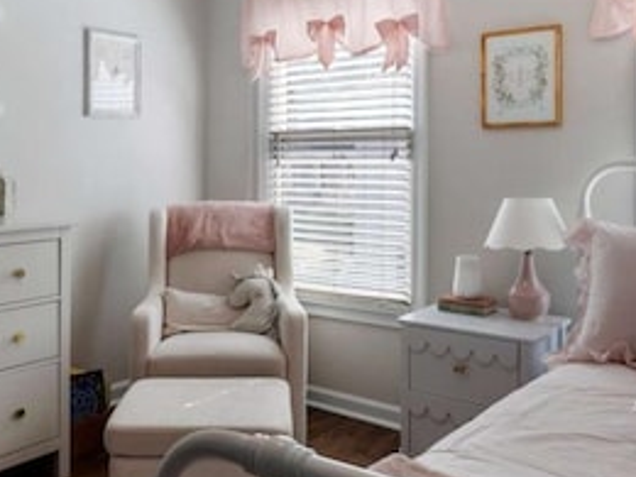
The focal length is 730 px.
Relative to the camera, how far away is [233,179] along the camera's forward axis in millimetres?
3900

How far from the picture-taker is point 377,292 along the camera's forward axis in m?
3.50

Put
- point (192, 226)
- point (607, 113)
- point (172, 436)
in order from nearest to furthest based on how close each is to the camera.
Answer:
1. point (172, 436)
2. point (607, 113)
3. point (192, 226)

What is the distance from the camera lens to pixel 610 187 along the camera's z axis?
2799mm

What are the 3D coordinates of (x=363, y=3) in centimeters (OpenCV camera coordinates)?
(20, -107, 328)

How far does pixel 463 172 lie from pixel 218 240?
1.12 meters

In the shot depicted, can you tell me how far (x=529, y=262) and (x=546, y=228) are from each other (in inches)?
7.6

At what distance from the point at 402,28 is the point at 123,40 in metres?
1.35

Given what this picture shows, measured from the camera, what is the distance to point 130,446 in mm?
2221

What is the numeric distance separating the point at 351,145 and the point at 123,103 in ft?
3.70

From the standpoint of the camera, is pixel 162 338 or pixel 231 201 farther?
pixel 231 201

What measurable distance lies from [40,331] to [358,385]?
4.98 feet

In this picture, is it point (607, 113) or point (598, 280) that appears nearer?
point (598, 280)

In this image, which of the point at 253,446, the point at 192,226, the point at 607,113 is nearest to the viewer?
the point at 253,446

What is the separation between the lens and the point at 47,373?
2.77 meters

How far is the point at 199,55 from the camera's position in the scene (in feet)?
12.8

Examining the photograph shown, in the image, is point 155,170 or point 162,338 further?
point 155,170

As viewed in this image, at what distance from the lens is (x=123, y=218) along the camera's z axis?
356cm

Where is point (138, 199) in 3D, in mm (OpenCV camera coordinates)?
(-903, -202, 3622)

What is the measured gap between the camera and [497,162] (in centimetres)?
307

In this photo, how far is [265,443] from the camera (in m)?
0.92

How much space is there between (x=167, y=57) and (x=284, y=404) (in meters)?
2.10

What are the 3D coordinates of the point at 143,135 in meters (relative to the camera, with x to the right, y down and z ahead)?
(-0.89, -0.52, 3.63)
